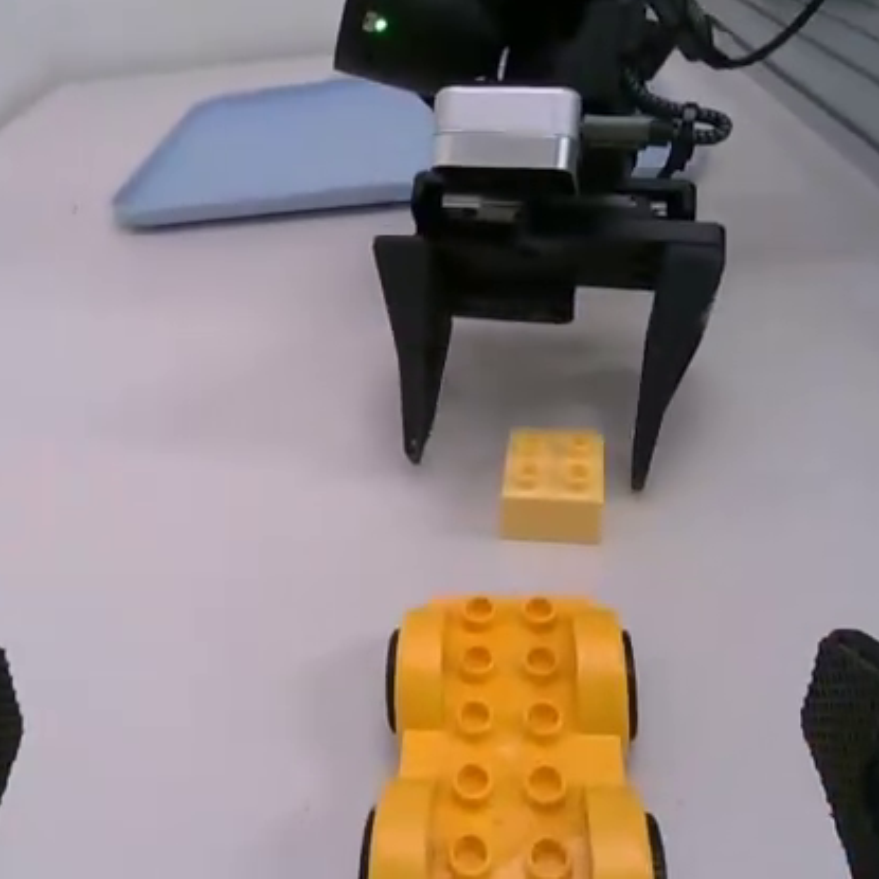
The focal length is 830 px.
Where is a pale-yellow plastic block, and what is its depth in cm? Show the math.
Position in the image: (555, 467)
Endpoints: (551, 538), (556, 430)
Apparent span = sqrt((556 - 551)^2 + (538 - 430)^2) = 108 px
Physical span ≈ 3.7 cm
Depth = focal length * physical span / apparent span = 830 * 3.7 / 108 = 28.4 cm
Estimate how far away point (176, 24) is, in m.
0.87
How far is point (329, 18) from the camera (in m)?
0.87
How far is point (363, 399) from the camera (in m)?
0.35
